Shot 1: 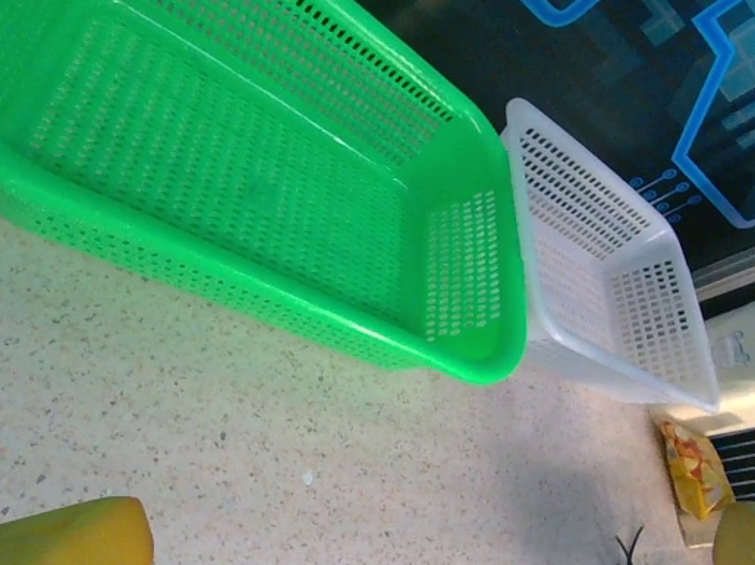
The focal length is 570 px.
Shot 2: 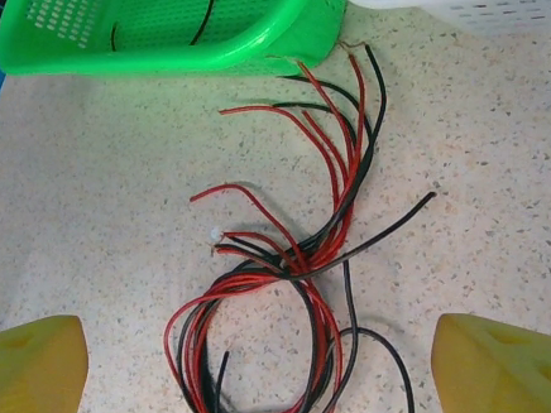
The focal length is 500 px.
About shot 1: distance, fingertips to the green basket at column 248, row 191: 36.7 centimeters
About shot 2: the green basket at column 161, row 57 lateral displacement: Left: 5.9 centimeters
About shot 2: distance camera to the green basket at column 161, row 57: 31.4 centimeters
